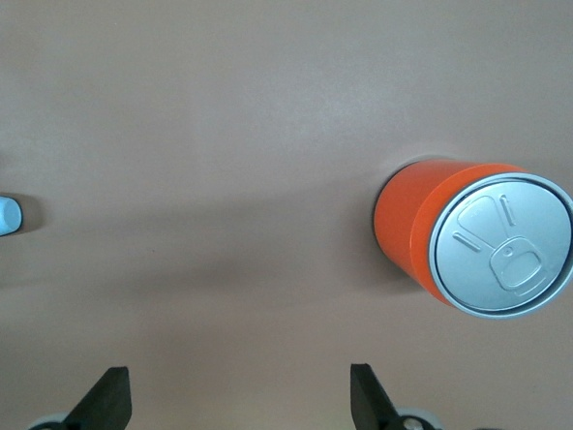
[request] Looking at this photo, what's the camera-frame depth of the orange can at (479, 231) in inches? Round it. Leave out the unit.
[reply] 16
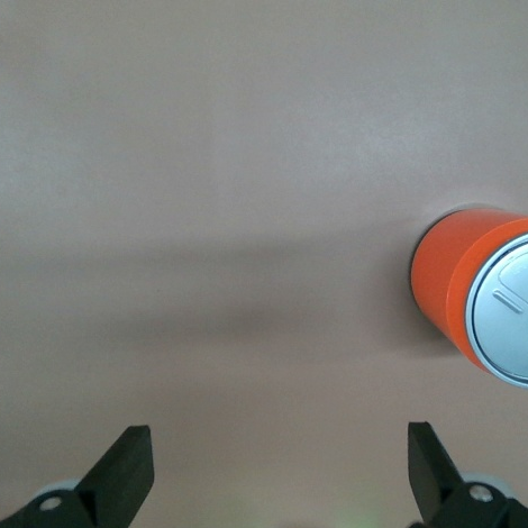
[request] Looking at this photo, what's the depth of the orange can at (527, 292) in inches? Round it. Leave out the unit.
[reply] 17
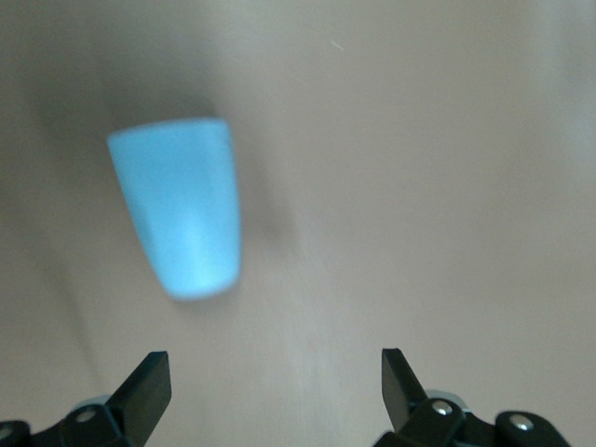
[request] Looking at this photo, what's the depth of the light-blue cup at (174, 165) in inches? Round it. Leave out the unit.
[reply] 8
